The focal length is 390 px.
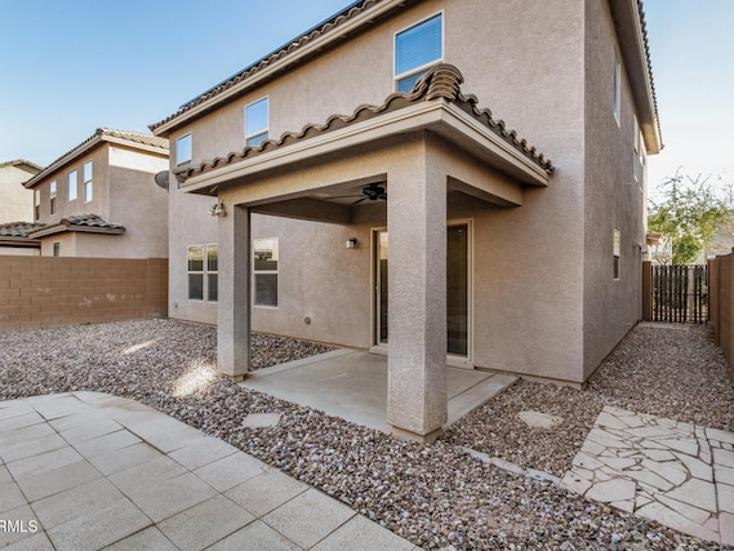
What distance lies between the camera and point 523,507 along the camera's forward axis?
3104mm

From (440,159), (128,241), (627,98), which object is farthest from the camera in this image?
(128,241)

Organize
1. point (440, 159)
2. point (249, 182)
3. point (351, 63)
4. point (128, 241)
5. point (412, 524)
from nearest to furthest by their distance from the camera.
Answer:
1. point (412, 524)
2. point (440, 159)
3. point (249, 182)
4. point (351, 63)
5. point (128, 241)

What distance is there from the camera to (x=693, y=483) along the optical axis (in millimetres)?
3590

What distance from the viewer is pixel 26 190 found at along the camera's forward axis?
26132mm

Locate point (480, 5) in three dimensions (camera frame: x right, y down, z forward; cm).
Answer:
(196, -467, 685)

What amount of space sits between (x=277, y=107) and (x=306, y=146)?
6370 millimetres

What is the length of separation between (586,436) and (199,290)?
11.7 metres

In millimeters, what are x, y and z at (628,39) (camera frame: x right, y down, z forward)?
(5698, -5146, 8700)

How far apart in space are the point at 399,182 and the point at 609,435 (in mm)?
3779

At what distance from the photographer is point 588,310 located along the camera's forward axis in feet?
20.5

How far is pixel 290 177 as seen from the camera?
5427 mm

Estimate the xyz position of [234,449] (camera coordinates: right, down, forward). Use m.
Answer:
(-1.39, 1.81, 4.06)

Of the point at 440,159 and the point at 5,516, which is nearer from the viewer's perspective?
the point at 5,516

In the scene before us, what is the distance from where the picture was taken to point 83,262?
12.7 metres

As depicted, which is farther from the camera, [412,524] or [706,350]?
[706,350]

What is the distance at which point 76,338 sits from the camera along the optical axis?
1013cm

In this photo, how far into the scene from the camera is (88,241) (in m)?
14.7

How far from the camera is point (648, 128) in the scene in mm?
13854

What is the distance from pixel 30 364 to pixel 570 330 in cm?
970

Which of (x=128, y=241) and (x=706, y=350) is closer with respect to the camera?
(x=706, y=350)

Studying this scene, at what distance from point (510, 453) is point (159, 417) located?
13.7 ft

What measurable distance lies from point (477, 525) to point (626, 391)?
4657 mm
